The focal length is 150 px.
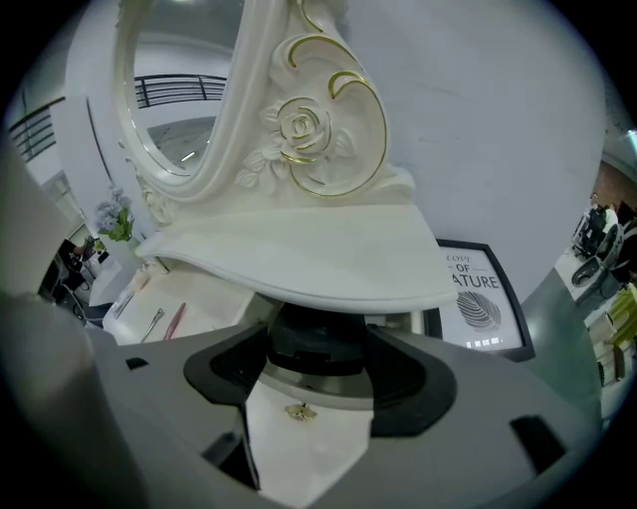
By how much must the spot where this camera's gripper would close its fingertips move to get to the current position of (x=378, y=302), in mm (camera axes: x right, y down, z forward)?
(45, -19, -16)

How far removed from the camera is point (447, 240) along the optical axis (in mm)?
225

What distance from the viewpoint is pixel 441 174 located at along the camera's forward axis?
0.554ft

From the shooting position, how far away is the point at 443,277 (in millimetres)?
91

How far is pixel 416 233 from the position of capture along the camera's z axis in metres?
0.13

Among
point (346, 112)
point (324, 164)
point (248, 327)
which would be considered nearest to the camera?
point (248, 327)

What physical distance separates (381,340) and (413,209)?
0.511ft

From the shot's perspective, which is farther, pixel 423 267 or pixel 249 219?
pixel 249 219

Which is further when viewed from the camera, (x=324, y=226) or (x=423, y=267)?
(x=324, y=226)

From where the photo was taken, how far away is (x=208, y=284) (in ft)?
0.85

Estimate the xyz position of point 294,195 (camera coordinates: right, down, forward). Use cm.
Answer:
(-3.6, -7.5, 19.9)

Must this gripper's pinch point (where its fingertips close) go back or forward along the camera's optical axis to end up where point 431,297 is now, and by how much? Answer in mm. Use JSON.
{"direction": "back", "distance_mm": 22}

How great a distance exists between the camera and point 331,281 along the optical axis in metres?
0.11

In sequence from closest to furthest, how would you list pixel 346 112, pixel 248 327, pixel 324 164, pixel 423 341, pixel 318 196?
1. pixel 423 341
2. pixel 248 327
3. pixel 346 112
4. pixel 324 164
5. pixel 318 196

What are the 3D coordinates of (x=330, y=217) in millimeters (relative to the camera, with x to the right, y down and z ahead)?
(13, -39, 178)

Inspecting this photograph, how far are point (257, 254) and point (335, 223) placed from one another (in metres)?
0.09

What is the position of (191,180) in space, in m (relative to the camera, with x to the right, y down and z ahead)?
(-0.240, -0.129, 0.214)

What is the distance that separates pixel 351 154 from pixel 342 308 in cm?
15.2

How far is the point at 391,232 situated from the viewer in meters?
0.14

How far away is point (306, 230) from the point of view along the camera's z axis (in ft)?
0.55

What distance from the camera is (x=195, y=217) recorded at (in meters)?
0.29

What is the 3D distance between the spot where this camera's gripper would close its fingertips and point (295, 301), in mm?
19

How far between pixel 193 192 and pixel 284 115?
23.5cm

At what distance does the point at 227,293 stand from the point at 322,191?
0.766 ft

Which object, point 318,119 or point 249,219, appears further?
point 249,219

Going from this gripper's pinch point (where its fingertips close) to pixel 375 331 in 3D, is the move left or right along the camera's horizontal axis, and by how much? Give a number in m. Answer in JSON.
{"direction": "right", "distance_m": 0.043}

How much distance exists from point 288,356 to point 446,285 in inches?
4.72
